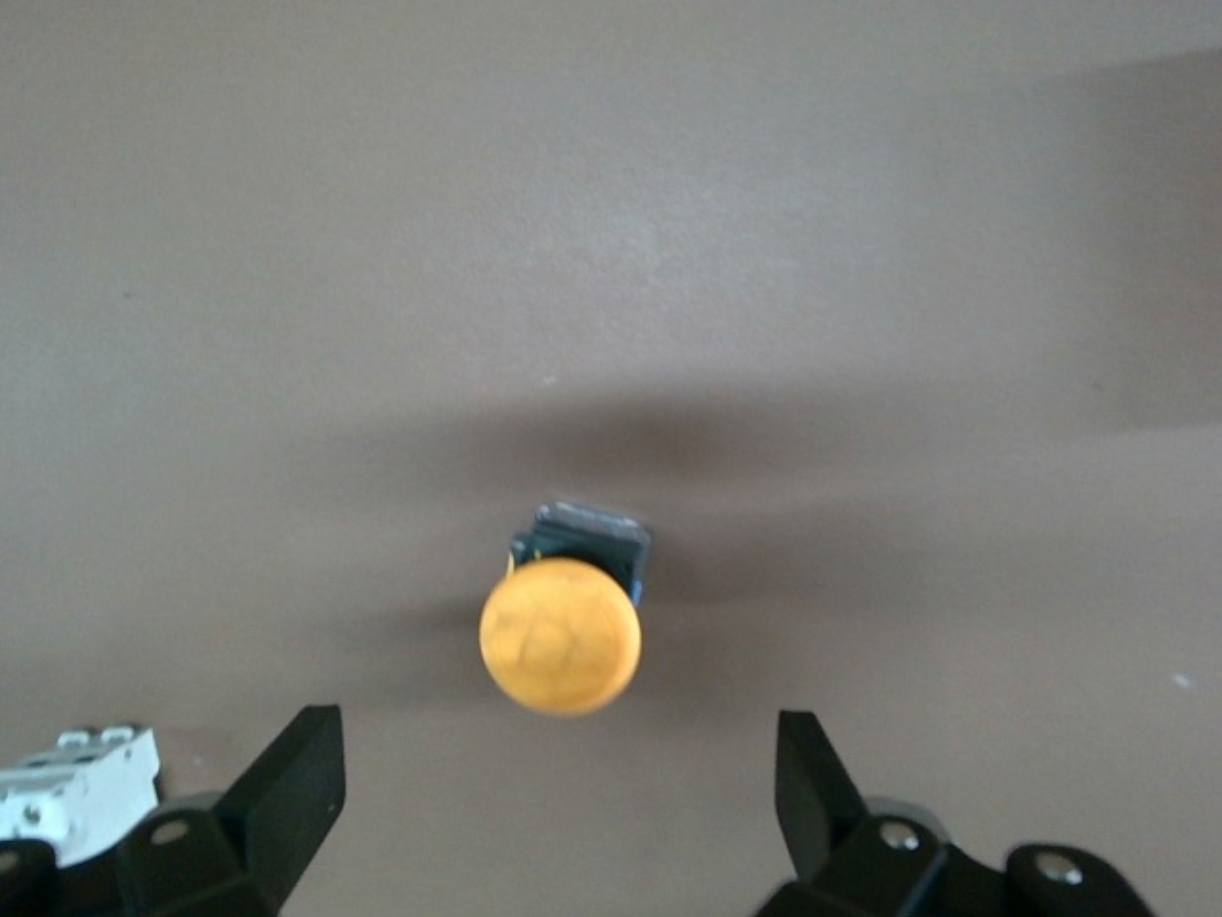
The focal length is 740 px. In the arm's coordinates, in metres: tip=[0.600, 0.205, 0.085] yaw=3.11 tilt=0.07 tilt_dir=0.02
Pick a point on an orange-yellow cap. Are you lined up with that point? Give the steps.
Orange-yellow cap: pixel (558, 637)
Spot straight below the gripper: (573, 706)
Offset right in the image: about -0.004 m
Offset up in the image: about 0.017 m
Image right, in the arm's axes = (cos(yaw), sin(yaw)) = (cos(3.11), sin(3.11)) = (-1.000, 0.032)
Image up, in the arm's axes = (-sin(yaw), cos(yaw)) = (-0.032, -1.000)
Move = offset right * image right + offset up * image up = -0.004 * (-1.000, 0.032) + 0.017 * (-0.032, -1.000) = (0.003, -0.017) m
New position = tip + move = (0.600, 0.205) + (0.003, -0.017) = (0.603, 0.188) m
Length of the move = sqrt(0.003^2 + (-0.017)^2) = 0.017 m
Lined up (within 0.02 m)? 0.017 < 0.02, so yes
